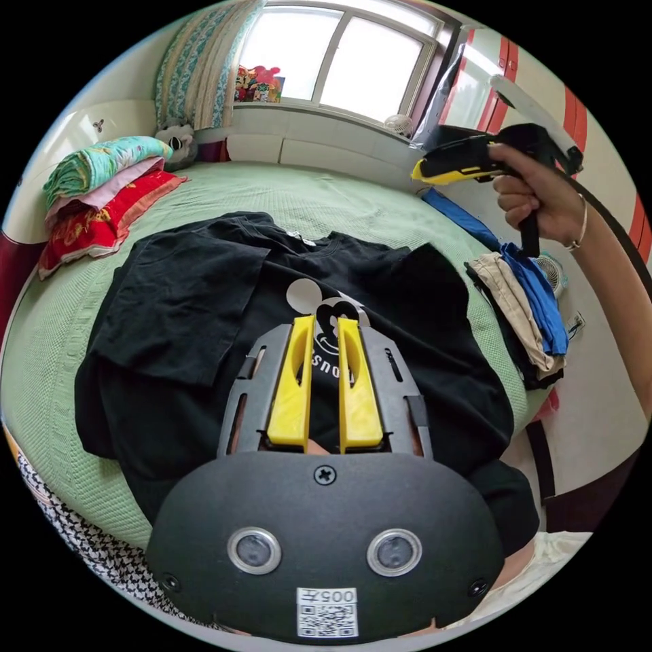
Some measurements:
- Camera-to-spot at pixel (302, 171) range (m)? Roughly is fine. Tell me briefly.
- Around 1.03 m.
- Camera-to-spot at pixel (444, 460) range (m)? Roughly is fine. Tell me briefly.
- Around 0.20 m.
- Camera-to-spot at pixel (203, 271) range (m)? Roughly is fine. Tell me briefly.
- Around 0.23 m.
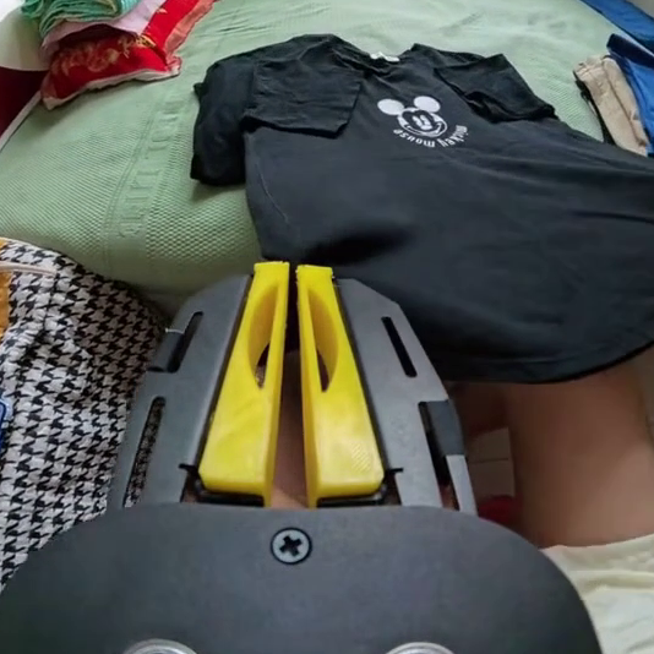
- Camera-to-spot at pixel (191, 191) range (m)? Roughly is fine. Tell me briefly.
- Around 0.55 m.
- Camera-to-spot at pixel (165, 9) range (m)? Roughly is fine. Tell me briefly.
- Around 0.73 m.
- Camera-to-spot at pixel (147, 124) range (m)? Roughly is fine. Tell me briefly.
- Around 0.62 m.
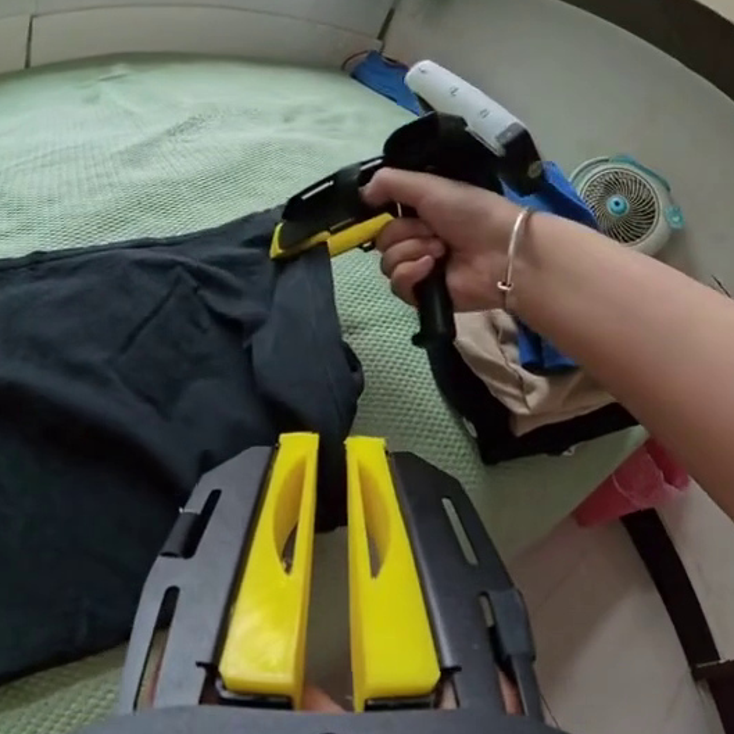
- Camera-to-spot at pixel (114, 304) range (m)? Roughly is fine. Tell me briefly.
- Around 0.32 m.
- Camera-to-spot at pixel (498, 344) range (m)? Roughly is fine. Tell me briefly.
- Around 0.36 m.
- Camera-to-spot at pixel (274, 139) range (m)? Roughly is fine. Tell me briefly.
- Around 0.70 m.
